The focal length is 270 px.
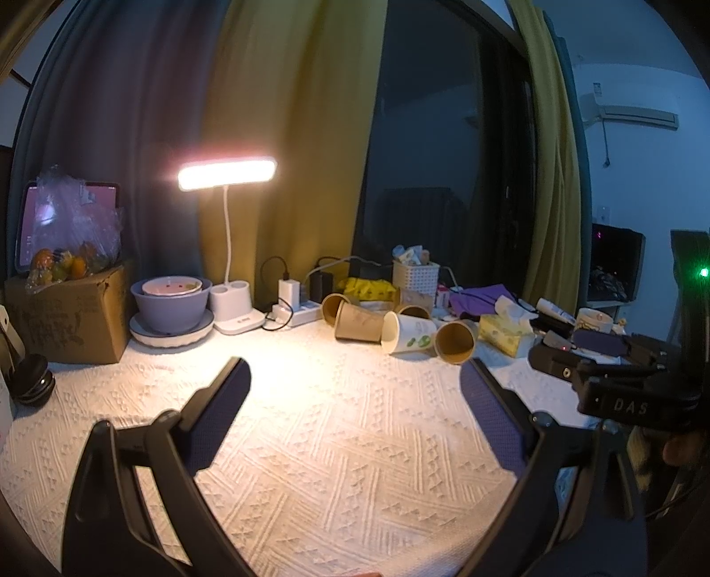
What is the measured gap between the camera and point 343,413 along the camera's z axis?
305 mm

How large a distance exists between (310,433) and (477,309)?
52.4 cm

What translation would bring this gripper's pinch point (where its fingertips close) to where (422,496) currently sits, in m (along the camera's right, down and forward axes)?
(0.063, 0.153, 0.056)

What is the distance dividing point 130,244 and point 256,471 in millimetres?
503

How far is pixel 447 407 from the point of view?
320 mm

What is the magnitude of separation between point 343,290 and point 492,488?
0.57 meters

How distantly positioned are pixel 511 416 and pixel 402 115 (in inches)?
48.10

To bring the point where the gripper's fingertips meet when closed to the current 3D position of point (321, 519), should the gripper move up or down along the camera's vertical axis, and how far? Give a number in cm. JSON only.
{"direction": "down", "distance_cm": 15.3}

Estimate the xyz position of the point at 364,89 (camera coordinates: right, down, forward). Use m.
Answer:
(0.025, -0.455, 0.504)

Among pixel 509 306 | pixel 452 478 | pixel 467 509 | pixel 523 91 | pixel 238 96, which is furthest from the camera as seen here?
pixel 523 91

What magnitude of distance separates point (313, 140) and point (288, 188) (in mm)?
123

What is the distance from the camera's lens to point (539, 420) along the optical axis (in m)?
0.06

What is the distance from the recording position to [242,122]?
0.42 meters

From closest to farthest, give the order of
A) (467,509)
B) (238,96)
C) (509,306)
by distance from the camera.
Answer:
(467,509) → (238,96) → (509,306)

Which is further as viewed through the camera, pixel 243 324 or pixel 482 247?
pixel 482 247

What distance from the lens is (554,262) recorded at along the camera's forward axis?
3.220ft

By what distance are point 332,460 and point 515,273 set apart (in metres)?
1.20

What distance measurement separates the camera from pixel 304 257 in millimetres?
608

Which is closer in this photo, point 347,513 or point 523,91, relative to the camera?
point 347,513

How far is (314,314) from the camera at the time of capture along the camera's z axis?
1.902 ft

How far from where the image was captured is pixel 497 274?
1.16 metres

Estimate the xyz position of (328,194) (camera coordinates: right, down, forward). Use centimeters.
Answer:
(-5.4, -20.8, 57.8)

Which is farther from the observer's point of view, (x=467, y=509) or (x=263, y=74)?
(x=263, y=74)

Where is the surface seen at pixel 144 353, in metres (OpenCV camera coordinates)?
(-0.345, 0.107, 0.343)

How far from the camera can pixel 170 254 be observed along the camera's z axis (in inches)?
18.45

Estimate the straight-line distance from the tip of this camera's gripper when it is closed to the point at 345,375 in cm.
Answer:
27.8

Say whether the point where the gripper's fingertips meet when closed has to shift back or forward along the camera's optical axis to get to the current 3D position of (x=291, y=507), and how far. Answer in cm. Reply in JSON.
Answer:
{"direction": "forward", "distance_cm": 3.8}
